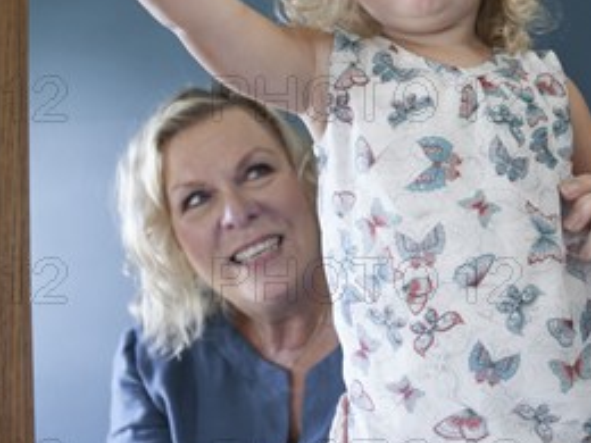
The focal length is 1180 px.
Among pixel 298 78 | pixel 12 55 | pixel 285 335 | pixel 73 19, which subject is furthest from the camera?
pixel 73 19

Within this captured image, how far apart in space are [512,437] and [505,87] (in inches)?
12.4

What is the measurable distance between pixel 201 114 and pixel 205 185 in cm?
10

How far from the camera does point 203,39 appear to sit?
0.89 meters

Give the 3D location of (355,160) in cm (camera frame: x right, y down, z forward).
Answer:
(5, -5, 104)

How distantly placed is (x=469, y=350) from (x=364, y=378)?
101 millimetres

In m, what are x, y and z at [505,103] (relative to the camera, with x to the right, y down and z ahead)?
(0.19, -0.11, 1.05)

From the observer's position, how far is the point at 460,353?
1011mm

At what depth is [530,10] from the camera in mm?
1165

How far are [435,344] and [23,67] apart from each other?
483mm

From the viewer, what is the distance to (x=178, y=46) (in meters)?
1.94

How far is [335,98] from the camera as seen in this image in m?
1.04

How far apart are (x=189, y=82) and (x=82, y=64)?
0.59ft

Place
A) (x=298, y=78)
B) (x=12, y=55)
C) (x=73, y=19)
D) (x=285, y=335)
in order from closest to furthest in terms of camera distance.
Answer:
(x=12, y=55) < (x=298, y=78) < (x=285, y=335) < (x=73, y=19)

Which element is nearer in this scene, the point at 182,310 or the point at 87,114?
the point at 182,310

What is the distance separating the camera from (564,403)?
103 cm

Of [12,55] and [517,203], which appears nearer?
[12,55]

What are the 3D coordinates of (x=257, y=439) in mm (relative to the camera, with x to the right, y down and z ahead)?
(-47, 284, 1566)

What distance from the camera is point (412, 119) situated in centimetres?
103

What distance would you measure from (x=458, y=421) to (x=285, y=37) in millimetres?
360

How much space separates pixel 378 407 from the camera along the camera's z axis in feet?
3.43

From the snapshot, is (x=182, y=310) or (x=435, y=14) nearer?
(x=435, y=14)

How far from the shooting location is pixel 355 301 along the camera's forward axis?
3.43 ft
